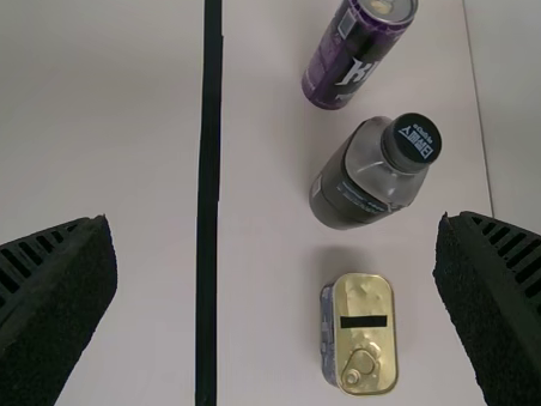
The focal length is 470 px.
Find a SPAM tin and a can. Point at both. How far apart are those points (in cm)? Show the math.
SPAM tin: at (358, 335), depth ≈ 39.8 cm
Can: at (358, 38), depth ≈ 38.3 cm
Gap in the image plane ≈ 24.6 cm
Depth gap = 39.8 − 38.3 = 1.5 cm
Straight-line distance = √(gap in the image plane² + depth gap²) = √(24.6² + 1.5²) = 24.6 cm
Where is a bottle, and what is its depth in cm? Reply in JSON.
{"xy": [358, 180], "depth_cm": 35.5}
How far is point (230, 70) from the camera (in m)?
0.48
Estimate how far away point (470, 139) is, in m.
0.54
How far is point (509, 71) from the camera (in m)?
0.51
